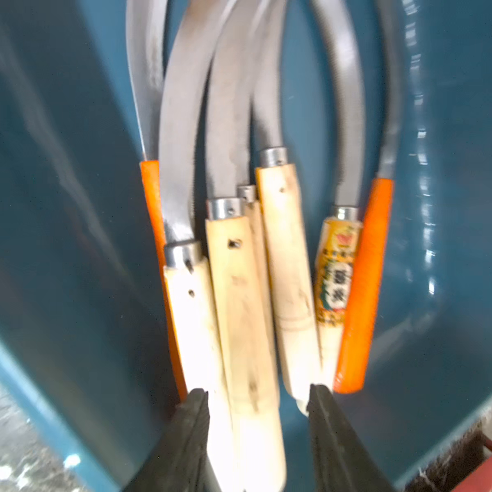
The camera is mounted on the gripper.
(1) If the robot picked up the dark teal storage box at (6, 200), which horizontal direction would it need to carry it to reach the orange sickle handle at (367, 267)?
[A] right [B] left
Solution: A
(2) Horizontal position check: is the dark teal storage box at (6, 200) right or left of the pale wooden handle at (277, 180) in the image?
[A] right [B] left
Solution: B
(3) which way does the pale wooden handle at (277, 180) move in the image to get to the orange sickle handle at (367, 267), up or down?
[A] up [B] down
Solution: B
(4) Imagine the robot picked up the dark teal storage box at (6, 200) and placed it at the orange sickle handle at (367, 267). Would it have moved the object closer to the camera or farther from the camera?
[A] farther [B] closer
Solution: A
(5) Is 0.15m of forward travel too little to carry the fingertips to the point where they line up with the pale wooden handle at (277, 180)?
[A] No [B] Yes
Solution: A
